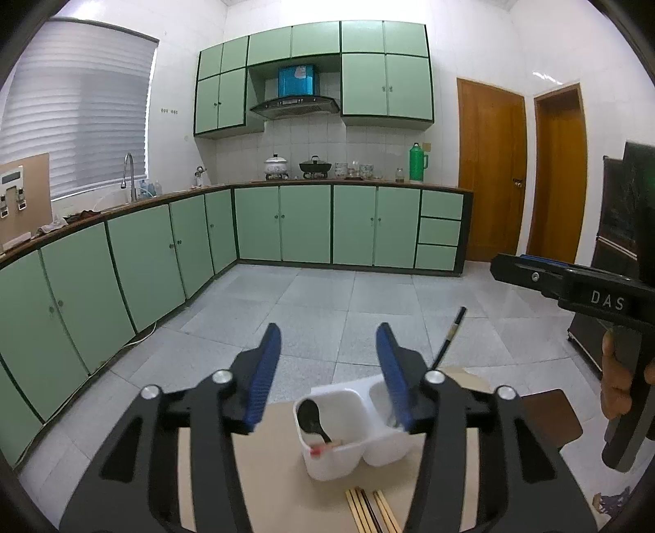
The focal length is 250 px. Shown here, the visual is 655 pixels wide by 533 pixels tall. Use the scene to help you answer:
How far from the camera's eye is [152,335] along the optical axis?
1.222 meters

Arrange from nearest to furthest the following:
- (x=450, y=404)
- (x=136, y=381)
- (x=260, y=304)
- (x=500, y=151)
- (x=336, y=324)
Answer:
(x=450, y=404), (x=136, y=381), (x=336, y=324), (x=260, y=304), (x=500, y=151)

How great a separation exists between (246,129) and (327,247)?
1.491 metres

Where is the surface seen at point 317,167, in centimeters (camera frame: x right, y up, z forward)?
(-10.3, 91.3, 213.0)

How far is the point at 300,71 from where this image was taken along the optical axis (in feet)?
6.006

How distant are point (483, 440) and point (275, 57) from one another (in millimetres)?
2638

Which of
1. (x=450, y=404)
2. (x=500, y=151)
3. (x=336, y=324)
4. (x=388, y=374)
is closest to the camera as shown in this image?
(x=450, y=404)

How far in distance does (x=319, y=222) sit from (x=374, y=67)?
4.857 ft

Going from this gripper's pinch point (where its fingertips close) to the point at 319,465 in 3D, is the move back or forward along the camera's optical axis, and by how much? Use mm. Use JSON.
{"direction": "forward", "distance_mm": 71}

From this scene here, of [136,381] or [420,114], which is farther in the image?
[420,114]

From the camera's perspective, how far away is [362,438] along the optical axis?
0.671 feet

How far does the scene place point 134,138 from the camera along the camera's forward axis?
4.459 feet

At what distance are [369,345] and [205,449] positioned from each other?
4.222 ft

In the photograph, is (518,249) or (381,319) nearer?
(381,319)

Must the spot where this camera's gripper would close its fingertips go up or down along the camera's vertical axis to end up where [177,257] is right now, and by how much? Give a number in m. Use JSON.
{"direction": "up", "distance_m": 0.113}

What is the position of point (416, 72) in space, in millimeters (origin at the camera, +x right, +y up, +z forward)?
(740, 1661, 1549)

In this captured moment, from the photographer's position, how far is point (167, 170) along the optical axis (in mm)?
1840

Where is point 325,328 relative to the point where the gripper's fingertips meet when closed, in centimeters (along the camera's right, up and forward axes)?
(-1.9, -30.5, 128.2)

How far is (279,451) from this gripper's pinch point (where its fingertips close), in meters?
0.269

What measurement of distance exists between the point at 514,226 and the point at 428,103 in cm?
168.7

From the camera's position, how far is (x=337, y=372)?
1089mm

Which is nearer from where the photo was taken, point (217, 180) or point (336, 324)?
point (336, 324)

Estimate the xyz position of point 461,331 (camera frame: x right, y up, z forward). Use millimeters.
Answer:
(795, -374, 1329)

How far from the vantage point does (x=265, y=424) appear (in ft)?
1.039

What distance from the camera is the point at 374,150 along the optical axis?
2294 mm

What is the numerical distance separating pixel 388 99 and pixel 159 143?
2.022 meters

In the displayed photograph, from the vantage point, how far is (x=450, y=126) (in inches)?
80.42
